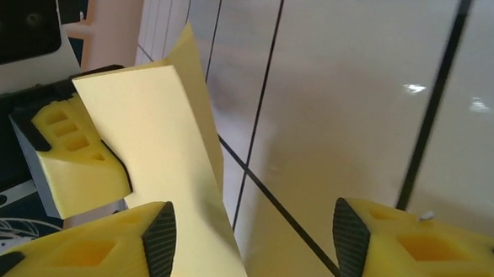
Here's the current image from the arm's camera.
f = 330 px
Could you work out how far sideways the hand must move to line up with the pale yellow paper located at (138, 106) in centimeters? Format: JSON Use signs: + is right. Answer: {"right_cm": -3.7}
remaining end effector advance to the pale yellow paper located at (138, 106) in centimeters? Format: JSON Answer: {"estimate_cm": 2.5}
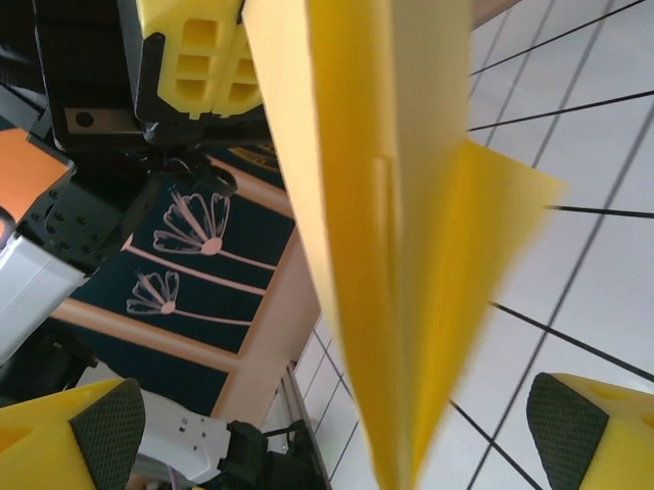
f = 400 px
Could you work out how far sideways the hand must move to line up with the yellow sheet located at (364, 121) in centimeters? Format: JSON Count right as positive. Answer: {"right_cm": 0.5}
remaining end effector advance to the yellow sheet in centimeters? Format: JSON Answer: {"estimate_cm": 1.5}
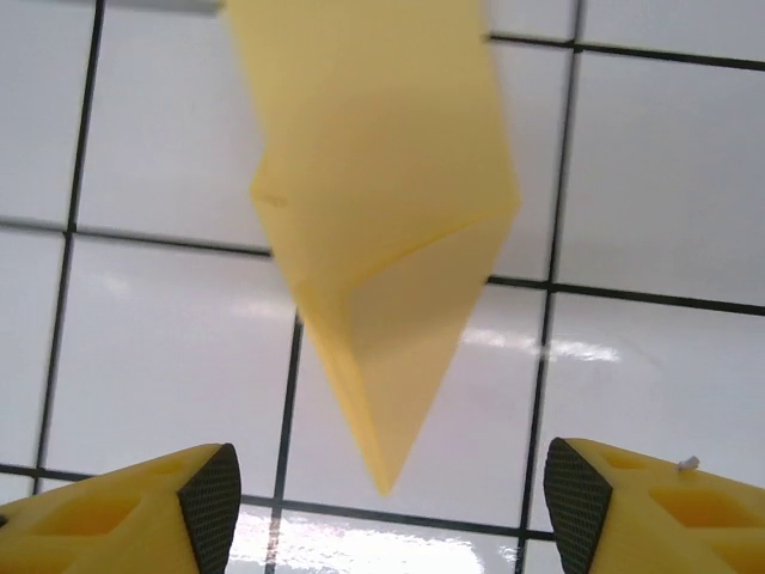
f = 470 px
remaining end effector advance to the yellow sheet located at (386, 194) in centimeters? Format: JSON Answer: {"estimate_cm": 12.2}
